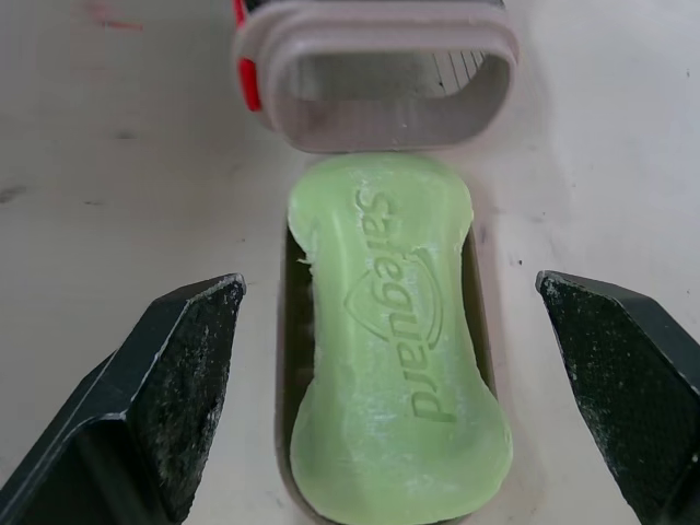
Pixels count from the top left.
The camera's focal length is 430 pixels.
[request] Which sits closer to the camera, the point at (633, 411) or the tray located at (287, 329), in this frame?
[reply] The nearer one is the point at (633, 411).
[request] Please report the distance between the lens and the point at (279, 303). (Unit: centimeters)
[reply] Roughly 13.0 centimeters.
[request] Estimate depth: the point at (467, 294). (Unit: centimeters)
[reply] Its depth is about 13.3 centimeters.
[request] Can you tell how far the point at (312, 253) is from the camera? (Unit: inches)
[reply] I'd estimate 4.5 inches.
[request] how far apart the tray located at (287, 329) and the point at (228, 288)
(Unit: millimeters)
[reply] That's roughly 36 millimeters.
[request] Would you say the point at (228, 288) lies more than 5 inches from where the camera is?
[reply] No.
